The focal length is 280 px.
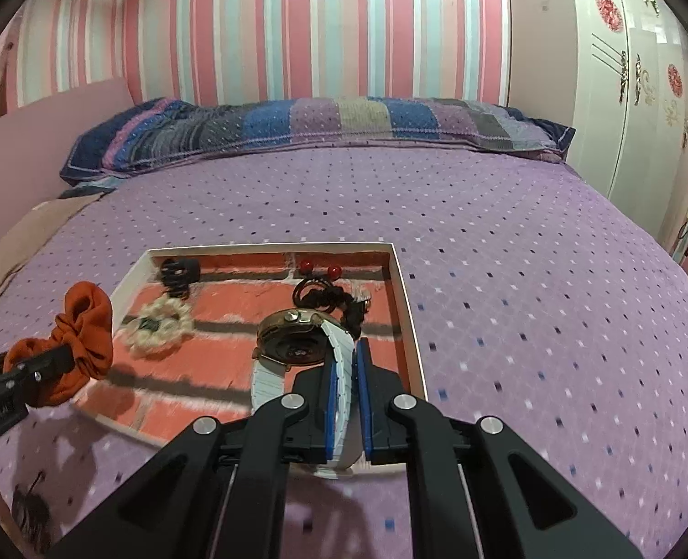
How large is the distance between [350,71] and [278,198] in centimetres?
115.2

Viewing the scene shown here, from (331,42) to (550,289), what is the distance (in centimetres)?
147.8

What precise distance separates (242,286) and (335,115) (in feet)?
2.402

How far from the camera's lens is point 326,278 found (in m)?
0.318

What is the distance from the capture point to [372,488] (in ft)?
0.499

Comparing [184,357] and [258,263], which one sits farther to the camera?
[258,263]

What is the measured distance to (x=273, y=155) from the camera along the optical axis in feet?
2.530

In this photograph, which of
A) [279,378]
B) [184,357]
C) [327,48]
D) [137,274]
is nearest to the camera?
[279,378]

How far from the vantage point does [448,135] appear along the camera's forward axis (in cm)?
82.3

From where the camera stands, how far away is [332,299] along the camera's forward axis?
27.6 centimetres

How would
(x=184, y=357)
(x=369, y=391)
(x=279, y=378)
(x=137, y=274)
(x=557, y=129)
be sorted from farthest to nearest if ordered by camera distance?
(x=557, y=129)
(x=137, y=274)
(x=184, y=357)
(x=279, y=378)
(x=369, y=391)

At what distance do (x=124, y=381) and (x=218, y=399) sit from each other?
11.3 centimetres

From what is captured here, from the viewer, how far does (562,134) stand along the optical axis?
0.796m

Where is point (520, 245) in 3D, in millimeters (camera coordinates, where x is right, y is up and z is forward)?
(277, 53, 378)

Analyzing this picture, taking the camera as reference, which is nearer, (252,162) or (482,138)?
(252,162)

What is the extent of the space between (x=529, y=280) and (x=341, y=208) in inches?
12.24

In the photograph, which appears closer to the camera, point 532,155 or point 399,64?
point 532,155

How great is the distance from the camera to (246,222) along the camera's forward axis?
43.2cm

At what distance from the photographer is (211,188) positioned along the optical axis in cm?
58.0

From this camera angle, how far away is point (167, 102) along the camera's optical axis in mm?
1075

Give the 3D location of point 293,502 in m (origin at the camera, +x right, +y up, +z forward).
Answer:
(-0.034, -0.149, 0.142)

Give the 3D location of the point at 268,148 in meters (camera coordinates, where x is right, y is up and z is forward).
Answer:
(-0.238, 0.415, 0.806)

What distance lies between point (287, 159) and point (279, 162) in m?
0.033
